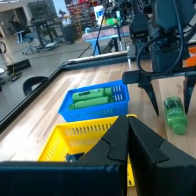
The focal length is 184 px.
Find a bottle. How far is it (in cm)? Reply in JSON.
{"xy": [175, 114], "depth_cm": 35.7}
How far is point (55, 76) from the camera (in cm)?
81.9
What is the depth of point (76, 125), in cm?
34.7
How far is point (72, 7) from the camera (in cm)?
421.9
